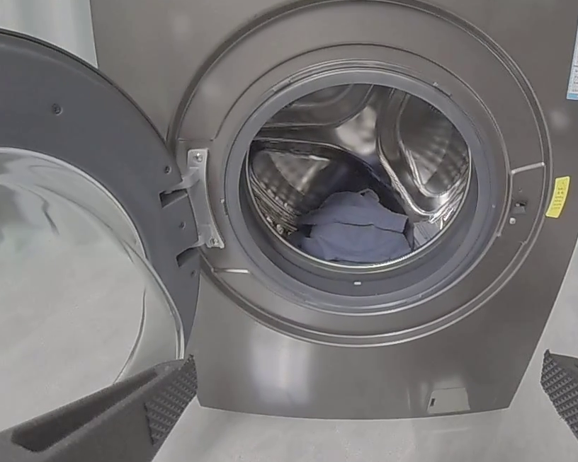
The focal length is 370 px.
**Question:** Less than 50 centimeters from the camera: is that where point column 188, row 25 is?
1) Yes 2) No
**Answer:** 1)

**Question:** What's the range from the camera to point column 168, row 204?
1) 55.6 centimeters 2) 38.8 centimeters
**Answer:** 2)

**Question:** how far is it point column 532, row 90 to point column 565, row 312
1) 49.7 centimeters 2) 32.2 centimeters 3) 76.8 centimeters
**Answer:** 3)

